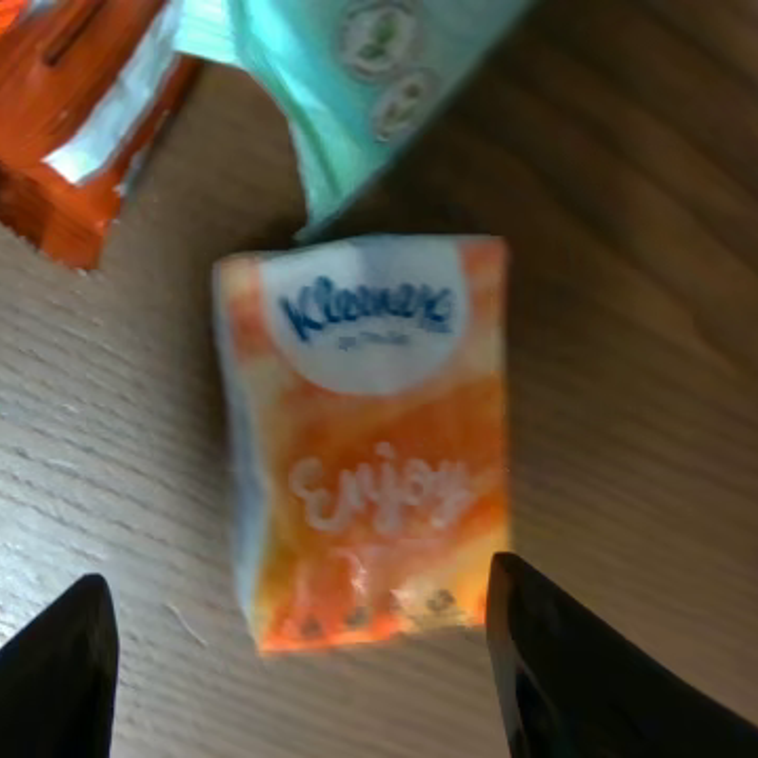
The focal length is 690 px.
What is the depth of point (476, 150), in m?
0.147
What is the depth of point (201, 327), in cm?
14.3
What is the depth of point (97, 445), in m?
0.142
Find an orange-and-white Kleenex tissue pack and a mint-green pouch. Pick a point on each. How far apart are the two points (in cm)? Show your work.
Orange-and-white Kleenex tissue pack: pixel (361, 318), depth ≈ 11.3 cm
Mint-green pouch: pixel (361, 64), depth ≈ 10.7 cm
Gap across the image ≈ 3.9 cm
Depth gap = 11.3 − 10.7 = 0.6 cm
Total distance = √(gap across the image² + depth gap²) = √(3.9² + 0.6²) = 3.9 cm
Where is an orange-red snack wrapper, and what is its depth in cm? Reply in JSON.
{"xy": [5, 116], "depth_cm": 10.4}
